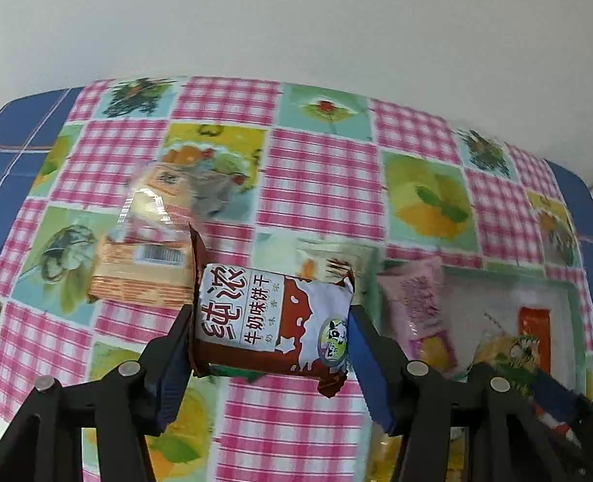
Which is closer to where the photo was taken from, the patchwork fruit-and-gingham tablecloth @ (320, 173) or the spot at pixel (153, 428)?
the spot at pixel (153, 428)
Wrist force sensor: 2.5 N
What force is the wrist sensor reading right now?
2.5 N
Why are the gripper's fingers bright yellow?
They aren't yellow; the gripper's fingers are black.
Could you tell me how far apart the patchwork fruit-and-gingham tablecloth @ (320, 173) and the spot at pixel (87, 444) really are?
roughly 33.8 cm
What's the camera depth reading for the spot at pixel (87, 444)?
roughly 15.5 cm
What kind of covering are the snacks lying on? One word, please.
Tablecloth
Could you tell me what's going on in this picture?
A black two-fingered gripper is holding a brown packet with Chinese writing, with more wrapped snacks and a tray around it.
Using depth, how far is the spot at pixel (35, 270) from the spot at pixel (325, 170)?
roughly 32.3 cm
